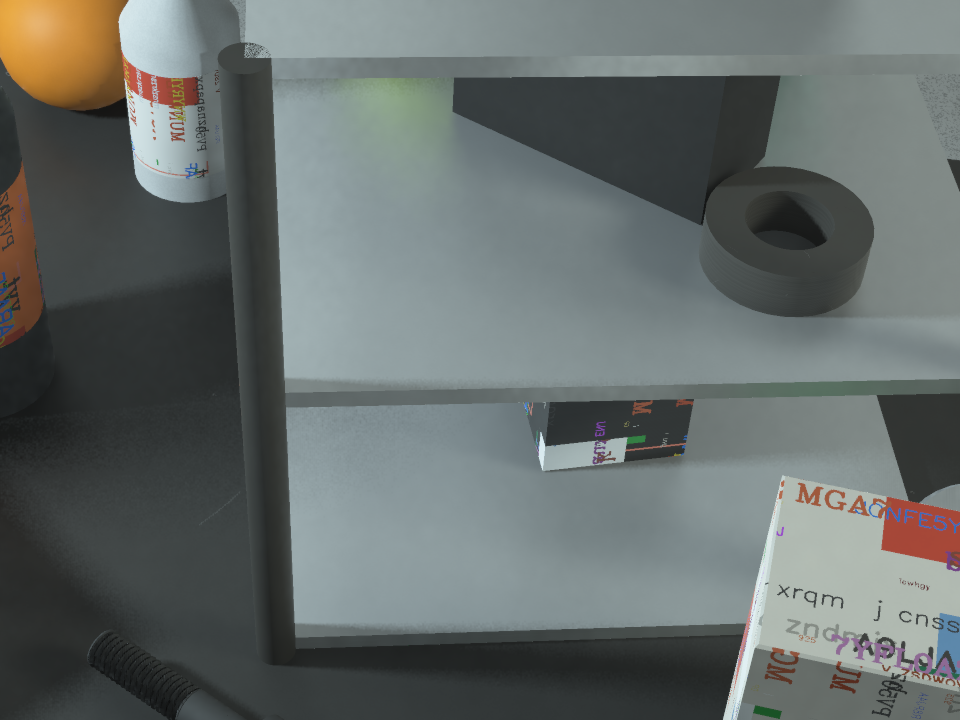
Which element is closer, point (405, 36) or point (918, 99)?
point (405, 36)

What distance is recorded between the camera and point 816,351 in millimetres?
644

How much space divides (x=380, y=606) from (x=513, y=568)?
0.184ft

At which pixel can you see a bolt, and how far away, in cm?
(155, 681), 68.2 cm

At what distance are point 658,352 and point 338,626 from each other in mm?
175

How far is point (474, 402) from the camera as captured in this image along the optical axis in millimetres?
629

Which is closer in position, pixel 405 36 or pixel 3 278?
pixel 405 36

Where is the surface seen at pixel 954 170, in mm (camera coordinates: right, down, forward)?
(240, -96, 946)

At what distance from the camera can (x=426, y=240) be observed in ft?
2.217

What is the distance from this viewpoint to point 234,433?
797 millimetres

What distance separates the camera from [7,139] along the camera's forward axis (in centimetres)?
71.6

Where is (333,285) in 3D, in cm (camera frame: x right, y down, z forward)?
(-5.1, -2.6, 65.7)

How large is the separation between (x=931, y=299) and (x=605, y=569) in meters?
0.172

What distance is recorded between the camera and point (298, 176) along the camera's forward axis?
698mm

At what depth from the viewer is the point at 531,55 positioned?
52.9cm

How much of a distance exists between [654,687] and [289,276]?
21.2 cm

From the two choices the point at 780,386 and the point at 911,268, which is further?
the point at 911,268

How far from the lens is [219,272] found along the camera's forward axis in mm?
868
